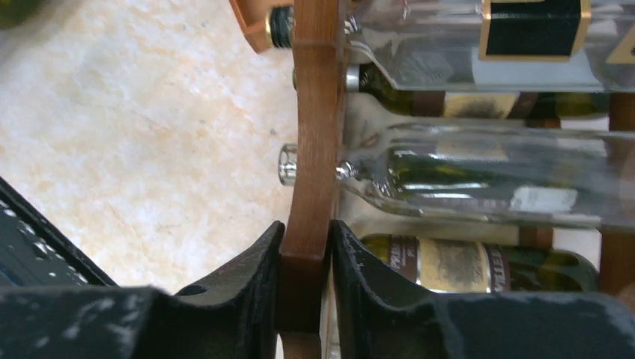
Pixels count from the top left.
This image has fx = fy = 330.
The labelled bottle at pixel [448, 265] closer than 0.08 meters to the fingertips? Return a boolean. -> False
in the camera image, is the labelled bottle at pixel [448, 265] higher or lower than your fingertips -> Lower
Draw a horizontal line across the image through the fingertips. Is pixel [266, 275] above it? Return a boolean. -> False
